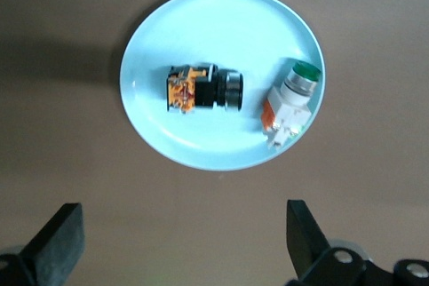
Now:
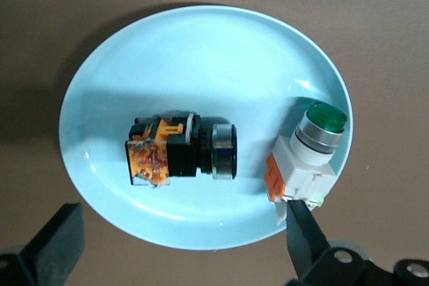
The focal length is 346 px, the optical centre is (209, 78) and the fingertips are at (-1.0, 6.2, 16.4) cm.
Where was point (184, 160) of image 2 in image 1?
[206, 94]
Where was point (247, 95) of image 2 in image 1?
[252, 54]
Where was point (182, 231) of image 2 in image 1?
[198, 156]
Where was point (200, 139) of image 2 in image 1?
[218, 81]
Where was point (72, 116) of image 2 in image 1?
[129, 62]
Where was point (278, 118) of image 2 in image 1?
[273, 72]
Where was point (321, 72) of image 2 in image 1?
[304, 40]
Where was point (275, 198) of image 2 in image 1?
[268, 128]
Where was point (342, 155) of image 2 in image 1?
[317, 101]
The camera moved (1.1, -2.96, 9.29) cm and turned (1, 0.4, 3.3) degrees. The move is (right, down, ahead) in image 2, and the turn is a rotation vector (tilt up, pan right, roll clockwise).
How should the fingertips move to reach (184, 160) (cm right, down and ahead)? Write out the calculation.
Match in image 1: (206, 94)
Lens distortion: small
Without the rotation = (206, 94) rotated by (-1, -0.4, -3.3) degrees = (205, 100)
Shift in y = 100 - 160 = -60 px
Pixels from centre = 100 - 78 = 22 px
Depth = (focal length · move down - pixels from centre · move ahead) / shift = (346 · (-2.96) - 22 · 9.29) / (-60) = (-1024.16 - 204.38) / (-60) = -1228.54 / (-60) = 20.5 cm
Right of the camera = (x - centre x) · depth / focal length = (184 - 209) · 20.5 / 346 = -1.5 cm
Down from the camera = (y - centre y) · depth / focal length = (160 - 78) · 20.5 / 346 = 4.9 cm
From the fingertips = (right, down, depth) - fingertips = (-1.5, 4.9, 20.5) - (-1.0, 6.2, 16.4) = (-0.5, -1.3, 4.1) cm
Between the fingers? no
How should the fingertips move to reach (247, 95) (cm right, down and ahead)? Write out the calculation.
Match in image 1: (252, 54)
Lens distortion: small
Without the rotation = (252, 54) rotated by (-1, -0.4, -3.3) degrees = (248, 58)
Shift in y = 58 - 95 = -37 px
Pixels from centre = 58 - 78 = -20 px
Depth = (focal length · move down - pixels from centre · move ahead) / shift = (346 · (-2.96) - (-20) · 9.29) / (-37) = (-1024.16 - (-185.8)) / (-37) = -838.36 / (-37) = 22.7 cm
Right of the camera = (x - centre x) · depth / focal length = (247 - 209) · 22.7 / 346 = 2.5 cm
Down from the camera = (y - centre y) · depth / focal length = (95 - 78) · 22.7 / 346 = 1.1 cm
From the fingertips = (right, down, depth) - fingertips = (2.5, 1.1, 22.7) - (-1.0, 6.2, 16.4) = (3.5, -5.1, 6.3) cm
Between the fingers? no
